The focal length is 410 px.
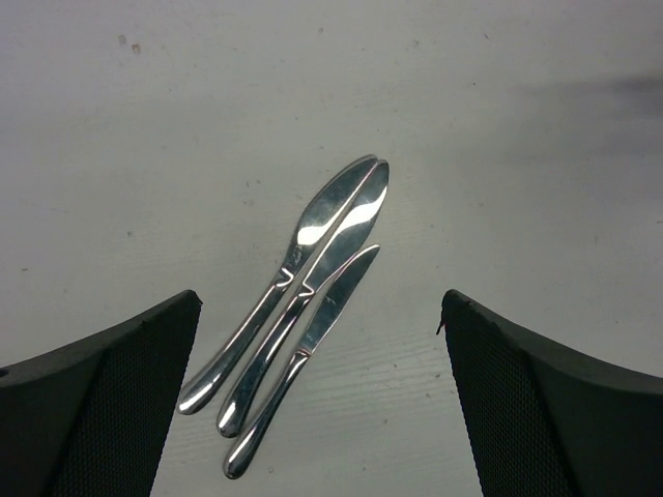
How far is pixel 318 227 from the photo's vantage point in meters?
0.292

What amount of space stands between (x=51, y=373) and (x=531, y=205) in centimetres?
32.3

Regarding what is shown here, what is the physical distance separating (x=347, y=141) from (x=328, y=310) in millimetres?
125

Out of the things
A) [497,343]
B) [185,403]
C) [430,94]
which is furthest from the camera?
[430,94]

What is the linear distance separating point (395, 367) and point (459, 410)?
59 millimetres

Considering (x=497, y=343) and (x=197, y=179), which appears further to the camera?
(x=197, y=179)

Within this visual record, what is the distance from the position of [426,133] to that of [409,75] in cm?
4.7

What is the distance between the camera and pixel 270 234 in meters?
0.288

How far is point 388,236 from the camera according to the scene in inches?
11.78

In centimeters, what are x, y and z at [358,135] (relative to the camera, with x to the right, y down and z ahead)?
(1.6, -8.7, 30.1)

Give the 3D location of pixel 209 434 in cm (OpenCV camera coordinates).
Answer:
(-8.8, 12.5, 27.4)

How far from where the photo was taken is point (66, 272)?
0.268 m

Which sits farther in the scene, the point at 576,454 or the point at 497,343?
the point at 497,343

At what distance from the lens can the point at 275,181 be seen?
29.1cm

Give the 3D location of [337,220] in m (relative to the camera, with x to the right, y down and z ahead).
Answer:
(-0.001, -0.023, 0.294)

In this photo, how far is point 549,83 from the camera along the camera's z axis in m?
0.326

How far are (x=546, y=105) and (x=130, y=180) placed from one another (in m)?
0.324

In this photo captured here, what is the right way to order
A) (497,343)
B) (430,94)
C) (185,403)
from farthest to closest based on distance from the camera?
(430,94) → (185,403) → (497,343)

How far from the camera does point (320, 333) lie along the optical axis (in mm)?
287

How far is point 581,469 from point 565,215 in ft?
0.969

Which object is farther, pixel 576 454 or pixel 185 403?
pixel 185 403

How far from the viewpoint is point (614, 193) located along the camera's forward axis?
1.072 ft

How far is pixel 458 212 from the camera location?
0.308 m
